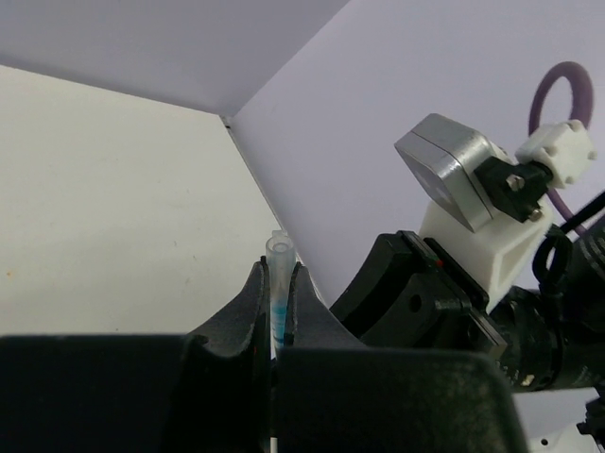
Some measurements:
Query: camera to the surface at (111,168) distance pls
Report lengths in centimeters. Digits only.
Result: 53.8
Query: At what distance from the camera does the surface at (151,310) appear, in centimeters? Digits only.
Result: 47.1
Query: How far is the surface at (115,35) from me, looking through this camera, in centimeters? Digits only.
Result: 55.5
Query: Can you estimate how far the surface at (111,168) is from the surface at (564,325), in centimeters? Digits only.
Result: 56.0
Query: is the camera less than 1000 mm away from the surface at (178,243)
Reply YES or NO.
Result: YES.
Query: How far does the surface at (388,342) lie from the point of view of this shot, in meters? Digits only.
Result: 0.156
